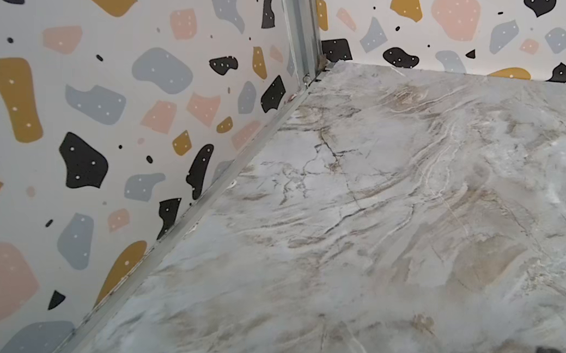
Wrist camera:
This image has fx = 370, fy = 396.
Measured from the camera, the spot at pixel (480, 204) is 258 millimeters away.
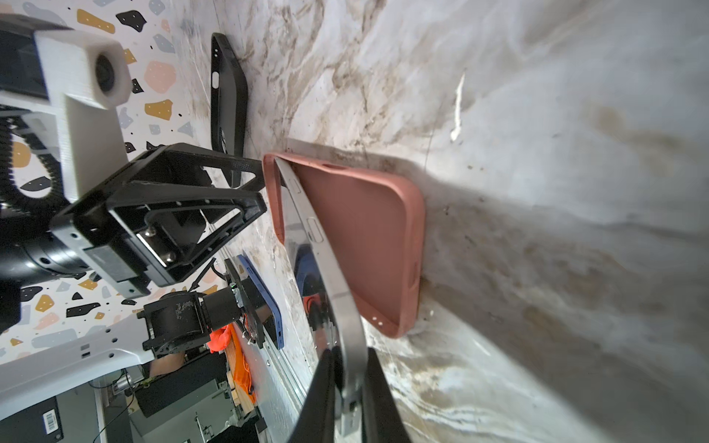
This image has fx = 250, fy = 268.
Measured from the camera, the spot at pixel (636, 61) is 50 millimeters away.
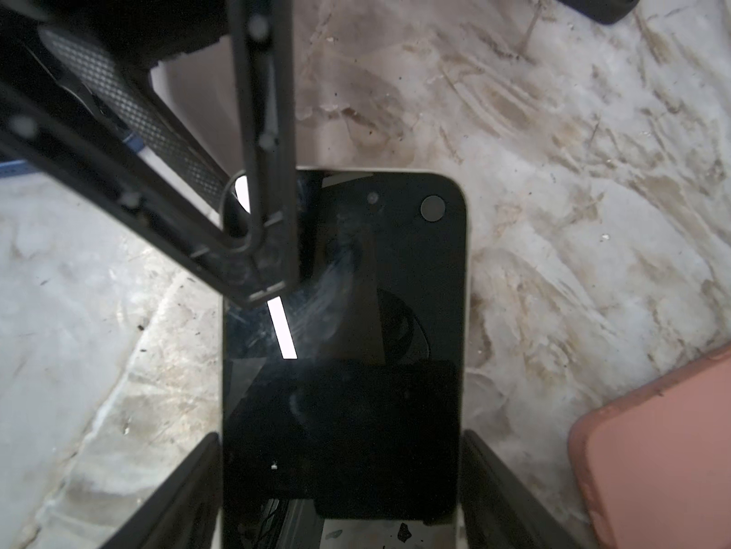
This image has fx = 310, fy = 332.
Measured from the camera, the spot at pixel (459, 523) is 96 millimeters away.
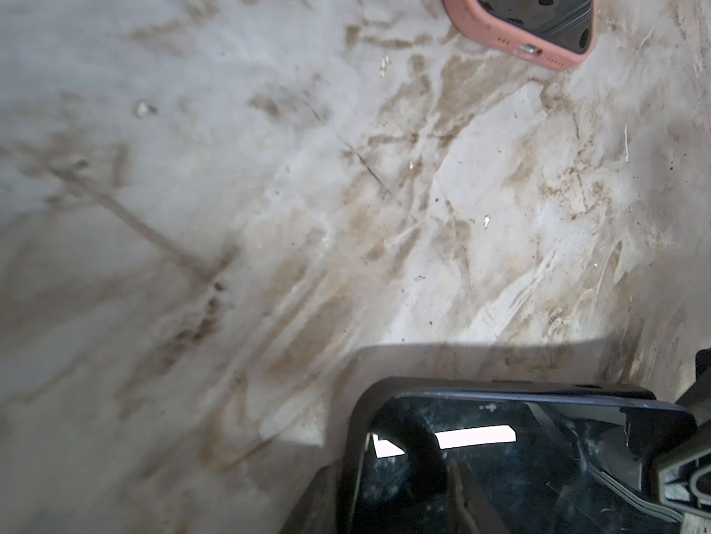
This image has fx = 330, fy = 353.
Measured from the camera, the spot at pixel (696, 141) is 202 millimeters away.
